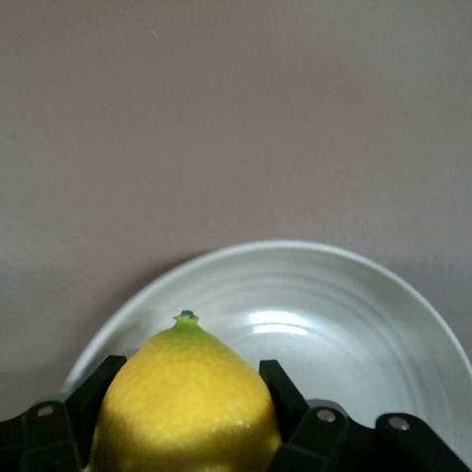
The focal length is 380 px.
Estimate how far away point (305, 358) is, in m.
0.180
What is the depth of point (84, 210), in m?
0.174
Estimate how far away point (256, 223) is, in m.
0.189
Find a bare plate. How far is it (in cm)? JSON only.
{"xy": [362, 343], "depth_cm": 18.3}
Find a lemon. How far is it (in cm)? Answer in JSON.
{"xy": [187, 407], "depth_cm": 10.8}
